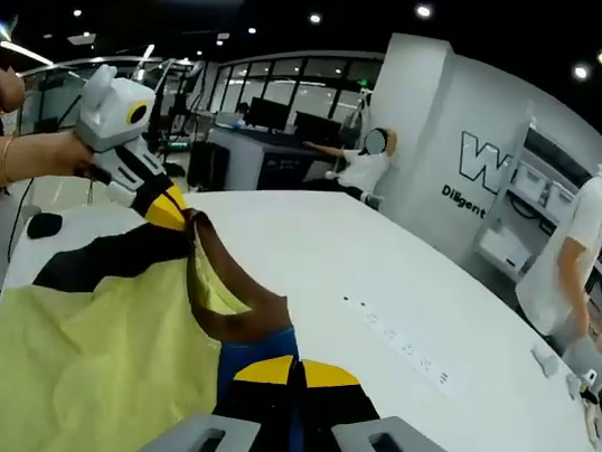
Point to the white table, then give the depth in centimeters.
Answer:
(391, 293), 45.1 centimeters

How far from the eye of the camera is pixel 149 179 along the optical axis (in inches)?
8.21

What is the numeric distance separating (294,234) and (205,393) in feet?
1.374

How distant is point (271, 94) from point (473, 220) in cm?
430.8

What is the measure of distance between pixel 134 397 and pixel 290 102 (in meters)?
4.673

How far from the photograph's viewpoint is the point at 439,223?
2.201 meters

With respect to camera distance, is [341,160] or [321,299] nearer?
[321,299]

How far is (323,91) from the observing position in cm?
354.6

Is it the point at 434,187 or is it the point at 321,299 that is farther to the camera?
the point at 434,187

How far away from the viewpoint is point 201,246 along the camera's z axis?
17.9 cm

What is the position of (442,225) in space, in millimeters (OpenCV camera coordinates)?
(1491, -39, 2176)

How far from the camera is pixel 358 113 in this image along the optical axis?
90.29 inches

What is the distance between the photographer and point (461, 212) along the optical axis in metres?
2.030

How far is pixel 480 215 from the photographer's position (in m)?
1.886

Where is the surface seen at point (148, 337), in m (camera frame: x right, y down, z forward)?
(-0.176, 0.124, 0.207)

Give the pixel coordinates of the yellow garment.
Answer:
[88,350]

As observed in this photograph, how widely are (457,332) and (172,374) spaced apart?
51.7 cm

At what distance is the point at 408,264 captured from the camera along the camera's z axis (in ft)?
1.989

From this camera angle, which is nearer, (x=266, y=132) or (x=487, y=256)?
(x=487, y=256)
